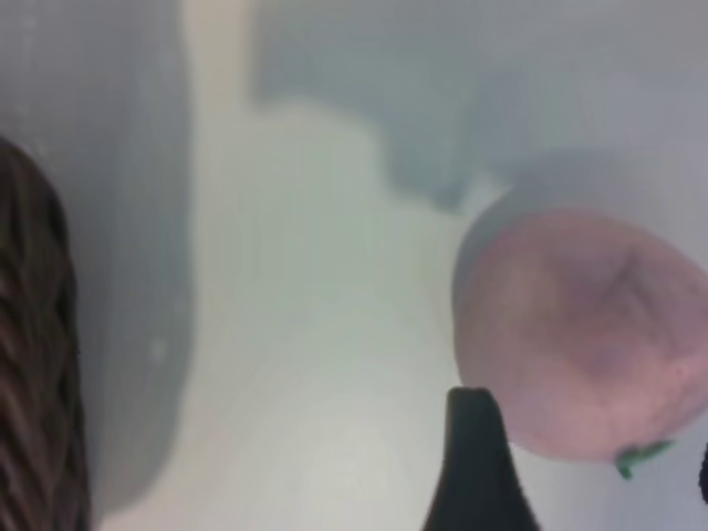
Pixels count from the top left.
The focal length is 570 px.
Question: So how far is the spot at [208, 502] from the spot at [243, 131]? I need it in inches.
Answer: About 5.4 in

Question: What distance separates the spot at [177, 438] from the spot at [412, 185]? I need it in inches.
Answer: About 4.9 in

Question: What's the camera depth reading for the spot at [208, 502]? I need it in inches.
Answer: About 8.3 in

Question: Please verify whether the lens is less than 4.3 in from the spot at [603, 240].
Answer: No

